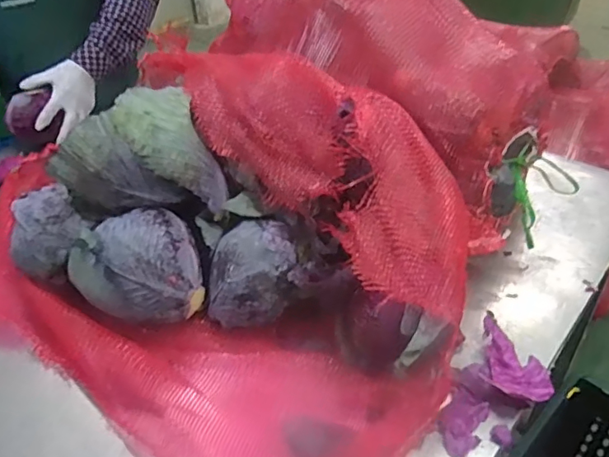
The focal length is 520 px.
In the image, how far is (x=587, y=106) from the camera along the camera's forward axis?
1526mm

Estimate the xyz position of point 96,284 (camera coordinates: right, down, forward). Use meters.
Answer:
(-0.243, 0.065, 0.624)

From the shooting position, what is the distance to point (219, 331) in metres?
0.699

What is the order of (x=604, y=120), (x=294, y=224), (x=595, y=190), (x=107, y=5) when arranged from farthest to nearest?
(x=604, y=120)
(x=107, y=5)
(x=595, y=190)
(x=294, y=224)

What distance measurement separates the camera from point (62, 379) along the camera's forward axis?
658 millimetres

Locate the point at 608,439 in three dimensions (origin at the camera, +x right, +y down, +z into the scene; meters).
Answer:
(0.466, 0.323, 0.774)

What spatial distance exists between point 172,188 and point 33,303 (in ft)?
0.788

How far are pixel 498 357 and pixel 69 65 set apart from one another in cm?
99.3

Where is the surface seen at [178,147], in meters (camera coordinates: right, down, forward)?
(-0.160, -0.103, 0.672)

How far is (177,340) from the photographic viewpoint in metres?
0.683

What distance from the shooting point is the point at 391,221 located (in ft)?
1.996

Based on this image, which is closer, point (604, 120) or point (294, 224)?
point (294, 224)

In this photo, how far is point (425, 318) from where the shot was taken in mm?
555

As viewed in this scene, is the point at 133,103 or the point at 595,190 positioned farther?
the point at 595,190

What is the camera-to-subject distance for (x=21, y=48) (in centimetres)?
123.1

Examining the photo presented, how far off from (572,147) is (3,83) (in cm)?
154.5

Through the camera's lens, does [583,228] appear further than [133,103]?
Yes

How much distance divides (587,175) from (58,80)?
1062 mm

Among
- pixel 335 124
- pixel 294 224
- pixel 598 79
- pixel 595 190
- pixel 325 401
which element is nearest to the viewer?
pixel 325 401

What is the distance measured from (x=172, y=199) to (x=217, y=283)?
134mm

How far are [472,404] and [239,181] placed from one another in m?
0.409

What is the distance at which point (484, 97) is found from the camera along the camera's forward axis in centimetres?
70.0

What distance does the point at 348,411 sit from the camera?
57.9cm
